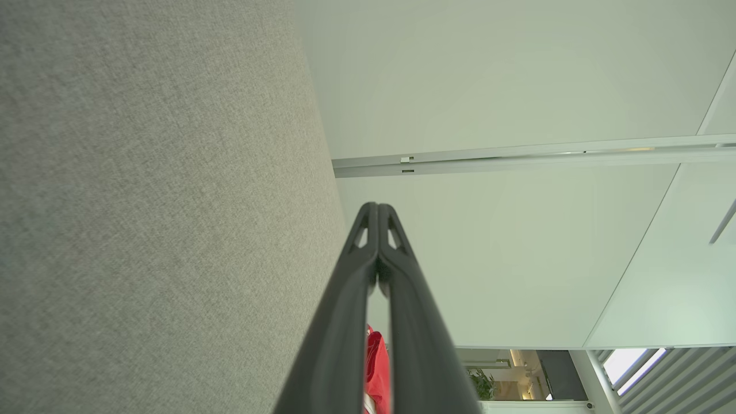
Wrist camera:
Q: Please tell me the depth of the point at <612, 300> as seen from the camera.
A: Depth: 87.8 cm.
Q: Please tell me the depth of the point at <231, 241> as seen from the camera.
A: Depth: 18.3 cm.
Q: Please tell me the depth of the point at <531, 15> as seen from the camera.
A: Depth: 52.3 cm.
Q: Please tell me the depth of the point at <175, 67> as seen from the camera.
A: Depth: 14.2 cm.
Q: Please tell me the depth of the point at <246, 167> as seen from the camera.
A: Depth: 20.3 cm.
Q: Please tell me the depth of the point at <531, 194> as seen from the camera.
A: Depth: 73.5 cm.
